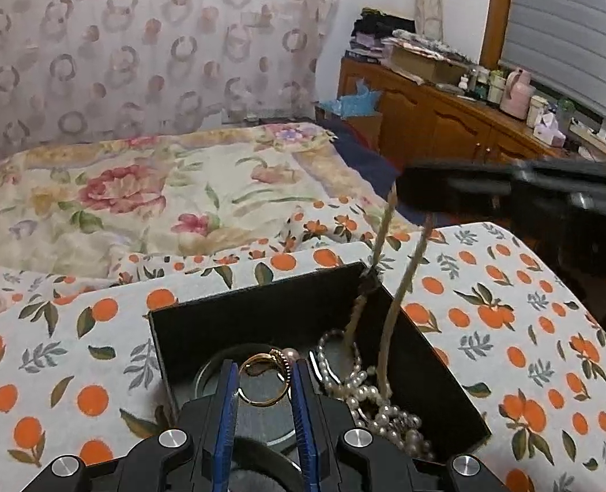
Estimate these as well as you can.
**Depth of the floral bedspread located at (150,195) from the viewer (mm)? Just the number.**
882

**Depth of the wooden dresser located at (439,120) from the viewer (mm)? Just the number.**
1514

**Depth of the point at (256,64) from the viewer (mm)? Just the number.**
1826

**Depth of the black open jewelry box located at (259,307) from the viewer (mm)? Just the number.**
193

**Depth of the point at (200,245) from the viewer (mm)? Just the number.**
723

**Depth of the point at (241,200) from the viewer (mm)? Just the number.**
910

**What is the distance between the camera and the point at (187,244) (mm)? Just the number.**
720

